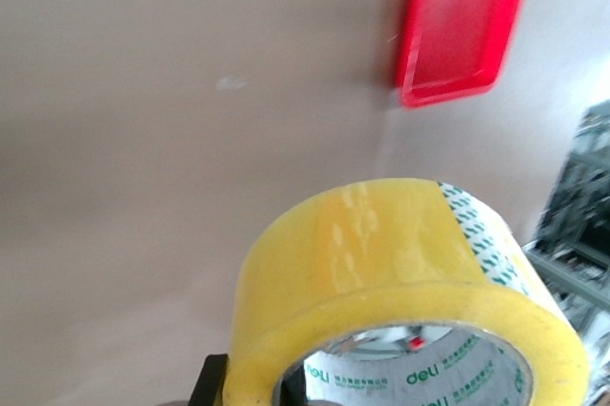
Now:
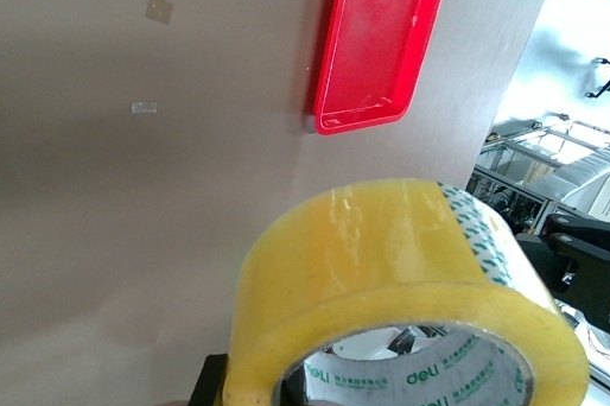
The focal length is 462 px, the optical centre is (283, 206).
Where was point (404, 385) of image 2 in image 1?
moved
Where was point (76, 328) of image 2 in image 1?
[169, 304]
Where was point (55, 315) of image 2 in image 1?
[150, 290]
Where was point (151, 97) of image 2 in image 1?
[237, 71]
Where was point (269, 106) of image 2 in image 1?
[353, 79]
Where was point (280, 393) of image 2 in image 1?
on the gripper
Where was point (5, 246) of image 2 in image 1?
[106, 220]
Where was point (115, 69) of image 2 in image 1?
[203, 43]
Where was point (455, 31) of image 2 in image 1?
out of view
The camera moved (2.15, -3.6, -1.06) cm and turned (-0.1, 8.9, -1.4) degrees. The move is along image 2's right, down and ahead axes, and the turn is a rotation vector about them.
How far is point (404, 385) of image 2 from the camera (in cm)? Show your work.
Same point in image 1: it moved, so can't triangulate
Depth: about 18.5 cm
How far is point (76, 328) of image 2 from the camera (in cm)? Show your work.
Same point in image 1: (169, 304)
Lens distortion: small
Without the rotation = (169, 304) rotated by (0.1, -8.9, 1.4) degrees = (87, 304)
Shift in y = 304 - 328 = -24 px
Pixels from centre = 304 - 206 = 98 px
Depth = (focal length * move down - pixels from centre * move ahead) / shift = (462 * (-3.6) - 98 * (-1.06)) / (-24) = (-1663.2 - (-103.88)) / (-24) = -1559.32 / (-24) = 65.0 cm
